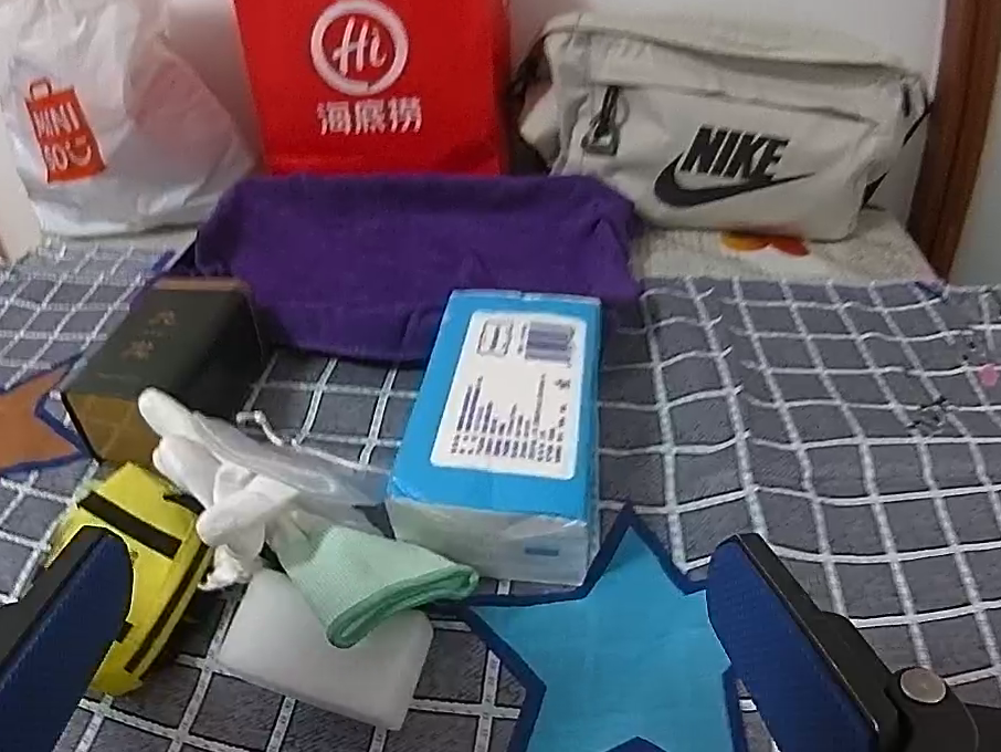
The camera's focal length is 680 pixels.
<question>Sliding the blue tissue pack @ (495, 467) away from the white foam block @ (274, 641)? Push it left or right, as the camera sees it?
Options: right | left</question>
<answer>right</answer>
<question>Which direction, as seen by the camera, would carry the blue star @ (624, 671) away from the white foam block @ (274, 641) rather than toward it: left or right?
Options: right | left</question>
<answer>right</answer>
